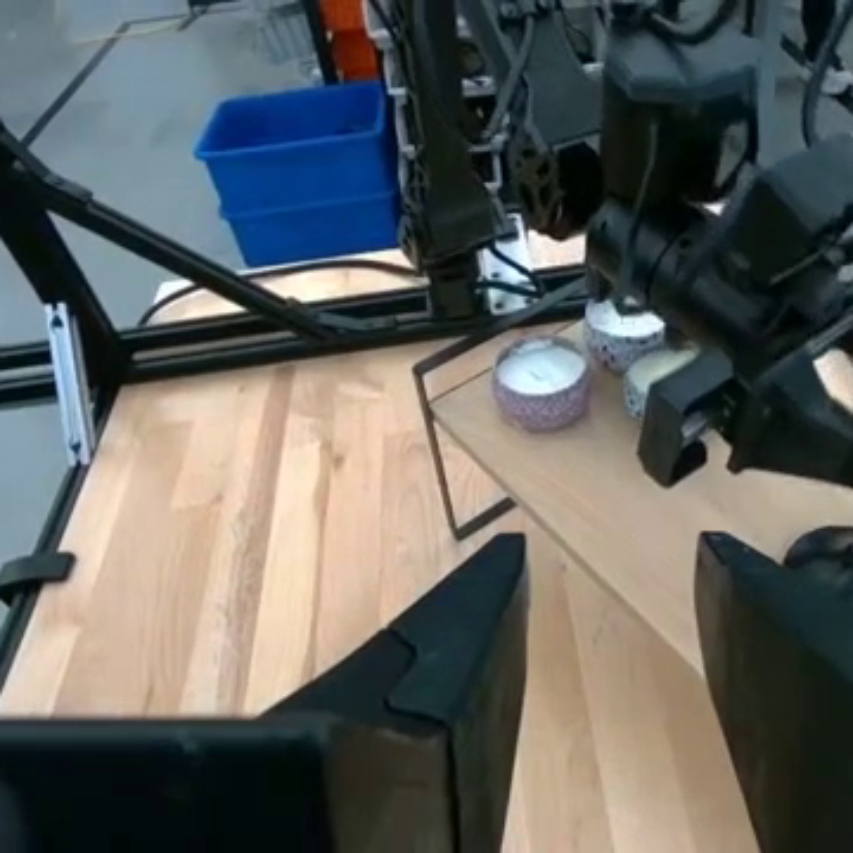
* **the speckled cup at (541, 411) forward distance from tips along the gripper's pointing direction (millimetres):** 348
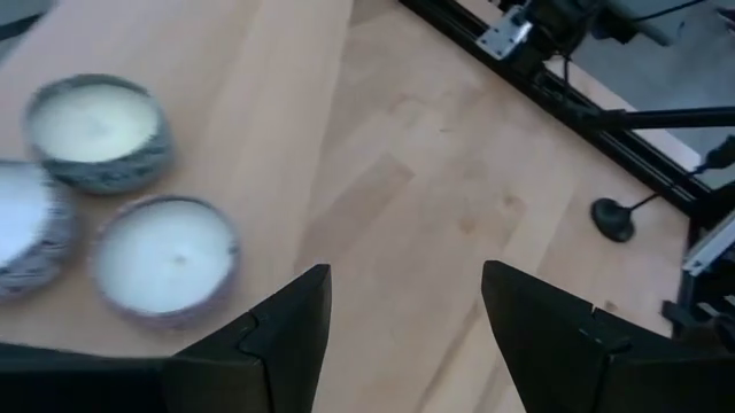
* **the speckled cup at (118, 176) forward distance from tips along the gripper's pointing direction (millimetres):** 80
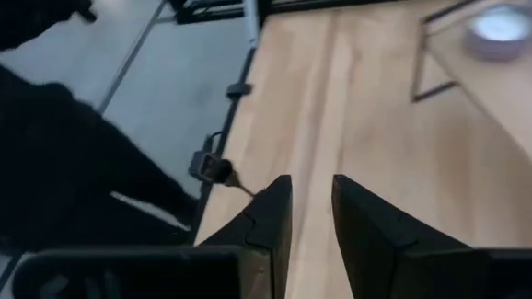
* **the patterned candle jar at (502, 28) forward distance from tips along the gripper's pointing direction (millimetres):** 251
